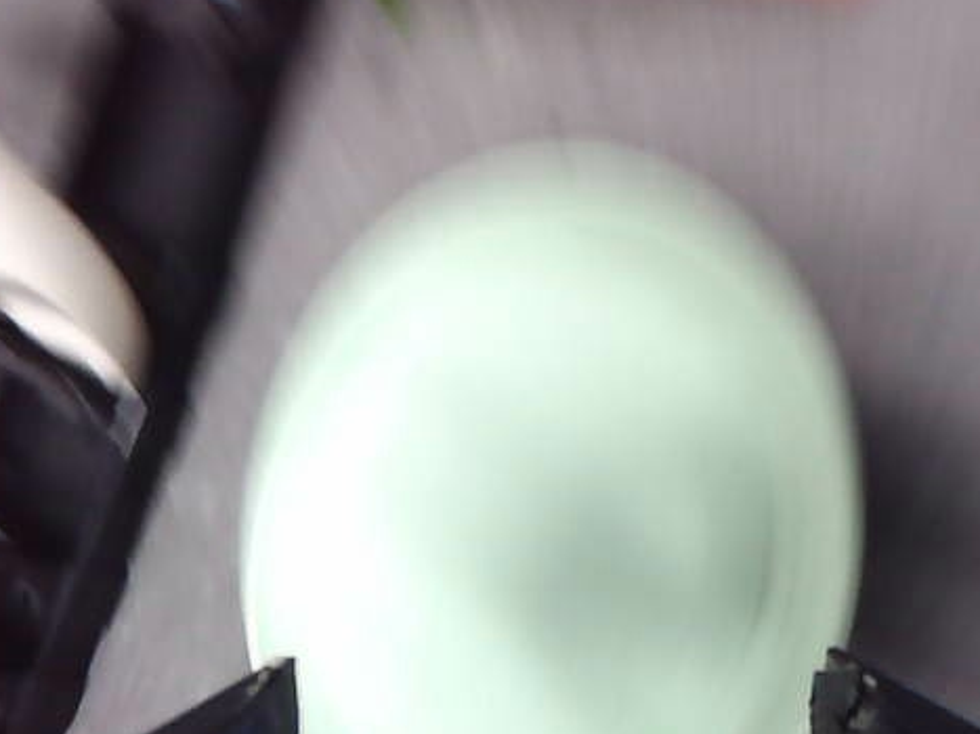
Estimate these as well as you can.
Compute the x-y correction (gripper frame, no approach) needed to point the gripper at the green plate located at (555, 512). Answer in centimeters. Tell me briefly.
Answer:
Go 0.1 cm left and 3.3 cm down.
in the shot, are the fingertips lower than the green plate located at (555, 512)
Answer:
Yes.
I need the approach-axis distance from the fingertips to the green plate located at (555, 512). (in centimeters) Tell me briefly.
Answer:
14.9 cm from the fingertips.
